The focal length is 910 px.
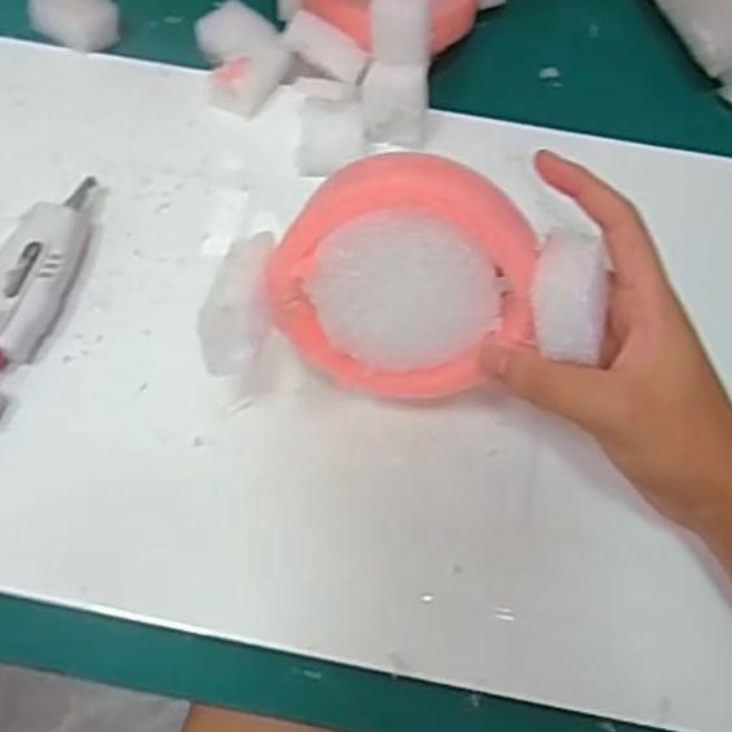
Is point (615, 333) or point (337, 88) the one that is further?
point (337, 88)

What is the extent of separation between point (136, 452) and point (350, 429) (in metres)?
0.10

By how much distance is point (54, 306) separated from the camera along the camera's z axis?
1.506 feet

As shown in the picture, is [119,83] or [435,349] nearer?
[435,349]

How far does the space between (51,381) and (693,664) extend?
1.061 feet

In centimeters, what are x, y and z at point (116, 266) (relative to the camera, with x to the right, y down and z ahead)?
(-13.0, -5.4, 47.8)

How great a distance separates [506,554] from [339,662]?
87 millimetres

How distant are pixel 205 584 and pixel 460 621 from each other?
115 mm

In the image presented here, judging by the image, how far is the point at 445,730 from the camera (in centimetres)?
40.3

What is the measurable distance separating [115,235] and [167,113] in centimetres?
8.2

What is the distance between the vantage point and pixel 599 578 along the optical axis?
16.14 inches

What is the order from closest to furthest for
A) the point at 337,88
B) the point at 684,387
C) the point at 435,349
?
1. the point at 684,387
2. the point at 435,349
3. the point at 337,88

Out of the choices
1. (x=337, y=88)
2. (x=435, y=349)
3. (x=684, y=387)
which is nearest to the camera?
(x=684, y=387)

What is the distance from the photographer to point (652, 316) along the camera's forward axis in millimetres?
353

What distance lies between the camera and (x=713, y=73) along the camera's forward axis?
1.650ft

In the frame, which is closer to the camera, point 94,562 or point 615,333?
point 615,333

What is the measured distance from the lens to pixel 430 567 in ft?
1.36

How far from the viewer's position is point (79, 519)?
430mm

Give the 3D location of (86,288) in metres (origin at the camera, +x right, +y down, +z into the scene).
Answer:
(-0.143, -0.042, 0.474)

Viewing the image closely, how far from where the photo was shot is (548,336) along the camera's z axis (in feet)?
1.13

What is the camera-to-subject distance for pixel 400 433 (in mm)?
434

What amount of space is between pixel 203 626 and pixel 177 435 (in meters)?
0.09

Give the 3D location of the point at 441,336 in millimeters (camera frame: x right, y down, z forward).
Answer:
(32, -13, 380)
